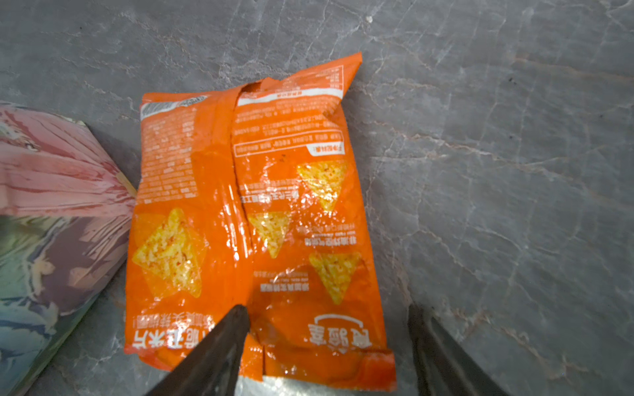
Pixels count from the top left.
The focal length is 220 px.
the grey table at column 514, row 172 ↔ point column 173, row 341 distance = 0.165 metres
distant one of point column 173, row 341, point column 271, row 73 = point column 271, row 73
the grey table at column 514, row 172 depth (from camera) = 0.100 metres
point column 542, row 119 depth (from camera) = 0.101 metres
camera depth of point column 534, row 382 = 0.085 metres
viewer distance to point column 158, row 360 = 0.102 metres
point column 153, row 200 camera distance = 0.108 metres
